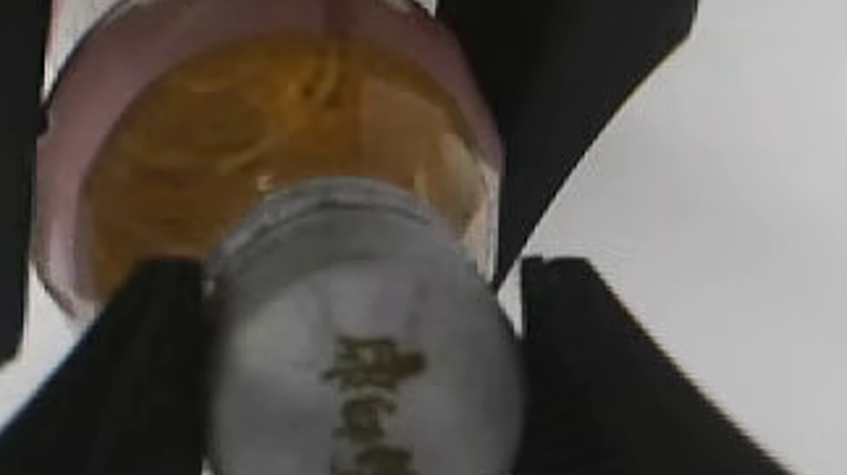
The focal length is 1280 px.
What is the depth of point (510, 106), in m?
0.183
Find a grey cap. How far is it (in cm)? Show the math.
Location: (368, 368)
Edge pixels: (213, 370), (520, 370)
Apparent span = 520 - 213 = 307 px
Physical span ≈ 2.5 cm
Distance = focal length × physical span / apparent span = 1280 × 2.5 / 307 = 10.4 cm
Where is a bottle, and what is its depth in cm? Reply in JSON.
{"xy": [263, 114], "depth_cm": 14.3}
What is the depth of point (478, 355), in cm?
10.5
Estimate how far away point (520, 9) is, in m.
0.179
